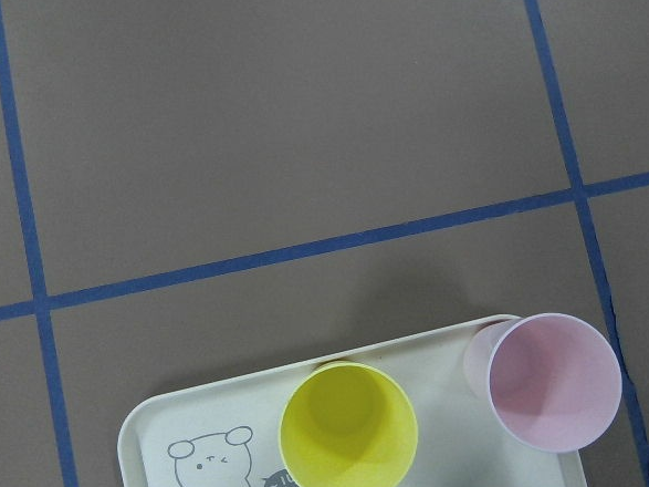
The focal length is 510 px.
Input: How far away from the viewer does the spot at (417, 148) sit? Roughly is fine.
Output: 38 centimeters
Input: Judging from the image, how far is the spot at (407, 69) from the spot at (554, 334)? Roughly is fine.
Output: 22 centimeters
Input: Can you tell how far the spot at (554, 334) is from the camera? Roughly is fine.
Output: 33 centimeters
